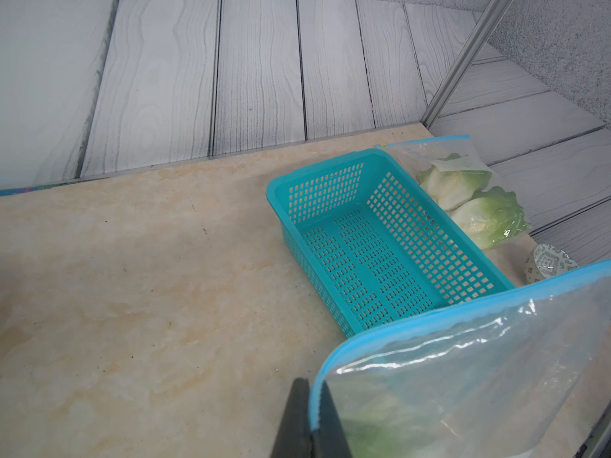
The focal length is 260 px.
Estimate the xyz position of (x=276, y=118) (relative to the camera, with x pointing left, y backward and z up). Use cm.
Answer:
(6.1, -55.0, 21.6)

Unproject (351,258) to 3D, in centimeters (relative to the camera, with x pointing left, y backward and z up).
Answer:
(-8.1, -44.7, -5.1)

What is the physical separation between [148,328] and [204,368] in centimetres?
8.9

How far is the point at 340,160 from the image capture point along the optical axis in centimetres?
42.7

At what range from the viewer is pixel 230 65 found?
438 millimetres

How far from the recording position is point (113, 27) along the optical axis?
0.346 m

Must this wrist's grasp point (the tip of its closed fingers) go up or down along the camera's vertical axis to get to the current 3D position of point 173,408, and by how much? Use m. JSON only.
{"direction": "down", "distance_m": 0.143}

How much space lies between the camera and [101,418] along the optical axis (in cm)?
27.0

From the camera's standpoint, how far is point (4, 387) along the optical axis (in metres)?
0.266

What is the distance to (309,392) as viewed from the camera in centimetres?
8.5

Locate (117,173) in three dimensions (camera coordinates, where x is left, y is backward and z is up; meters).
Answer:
(0.332, -0.451, 0.091)

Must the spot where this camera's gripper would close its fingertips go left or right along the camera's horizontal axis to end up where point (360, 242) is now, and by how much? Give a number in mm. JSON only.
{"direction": "right", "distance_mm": 102}

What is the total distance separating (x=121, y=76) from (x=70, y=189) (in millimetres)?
188

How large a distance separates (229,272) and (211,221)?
96 mm

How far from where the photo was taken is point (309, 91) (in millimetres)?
546

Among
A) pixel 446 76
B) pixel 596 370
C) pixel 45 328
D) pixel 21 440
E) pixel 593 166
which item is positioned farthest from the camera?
pixel 446 76

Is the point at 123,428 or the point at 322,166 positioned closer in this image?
the point at 123,428

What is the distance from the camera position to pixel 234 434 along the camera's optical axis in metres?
0.290

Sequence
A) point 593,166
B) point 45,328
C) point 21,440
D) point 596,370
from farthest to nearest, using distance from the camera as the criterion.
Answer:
point 593,166, point 596,370, point 45,328, point 21,440

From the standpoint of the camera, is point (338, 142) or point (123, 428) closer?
point (123, 428)

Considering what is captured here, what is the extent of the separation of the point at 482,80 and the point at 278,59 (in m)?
0.535

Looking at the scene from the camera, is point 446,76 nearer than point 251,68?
No

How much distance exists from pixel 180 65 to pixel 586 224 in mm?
856

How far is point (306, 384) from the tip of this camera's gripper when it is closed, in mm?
5

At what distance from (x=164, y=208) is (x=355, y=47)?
46.7 cm

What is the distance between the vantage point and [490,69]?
25.73 inches

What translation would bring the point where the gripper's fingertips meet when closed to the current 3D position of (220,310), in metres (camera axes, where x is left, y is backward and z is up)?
(0.121, -0.269, -0.056)
